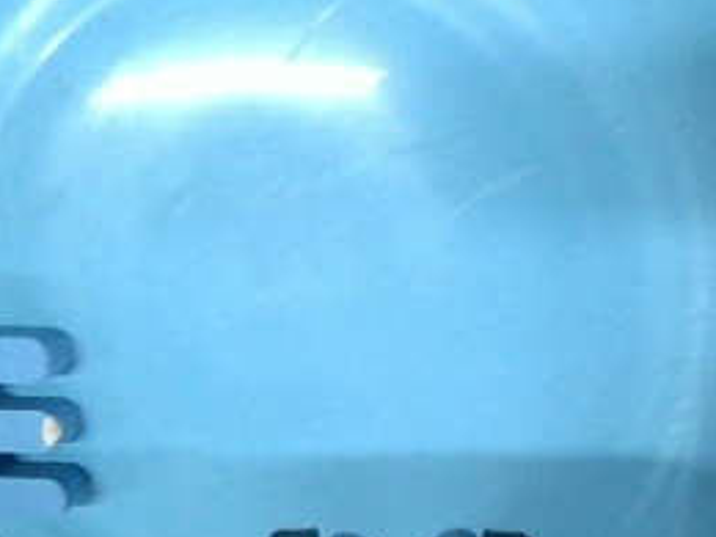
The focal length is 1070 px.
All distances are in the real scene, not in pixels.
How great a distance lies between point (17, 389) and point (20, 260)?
25mm

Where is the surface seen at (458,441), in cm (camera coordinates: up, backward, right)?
(-3.2, -19.7, 1.9)

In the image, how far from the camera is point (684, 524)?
0.181 meters

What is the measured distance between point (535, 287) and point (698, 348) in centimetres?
3.0

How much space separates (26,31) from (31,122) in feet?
0.055

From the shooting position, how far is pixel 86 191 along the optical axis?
20.4 centimetres

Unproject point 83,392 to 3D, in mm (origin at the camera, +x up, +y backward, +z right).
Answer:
(-24, -213, -52)

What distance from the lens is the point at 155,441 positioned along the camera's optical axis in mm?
212

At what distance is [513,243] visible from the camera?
188mm

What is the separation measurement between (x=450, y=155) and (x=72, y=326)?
0.080 m

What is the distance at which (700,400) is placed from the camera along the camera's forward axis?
179 millimetres

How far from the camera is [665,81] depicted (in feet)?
0.557

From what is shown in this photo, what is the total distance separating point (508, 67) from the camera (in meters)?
0.182

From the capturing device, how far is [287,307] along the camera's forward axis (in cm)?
20.0

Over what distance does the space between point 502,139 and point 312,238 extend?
1.54 inches

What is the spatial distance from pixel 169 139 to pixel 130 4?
25mm

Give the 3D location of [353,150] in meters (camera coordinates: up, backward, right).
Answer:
(0.021, -0.191, 0.000)

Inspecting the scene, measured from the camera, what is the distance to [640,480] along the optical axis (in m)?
0.187
